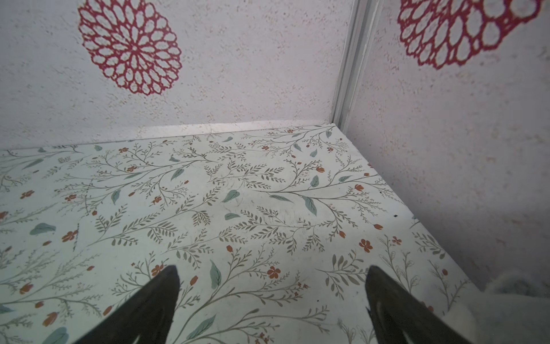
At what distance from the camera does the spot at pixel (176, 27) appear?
Around 38.0cm.
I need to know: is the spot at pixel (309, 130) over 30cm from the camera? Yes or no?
Yes.
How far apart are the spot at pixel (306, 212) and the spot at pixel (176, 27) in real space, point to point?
Around 41.2cm.
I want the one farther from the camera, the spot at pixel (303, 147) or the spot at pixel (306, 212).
The spot at pixel (303, 147).
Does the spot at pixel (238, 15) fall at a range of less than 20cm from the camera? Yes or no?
No.
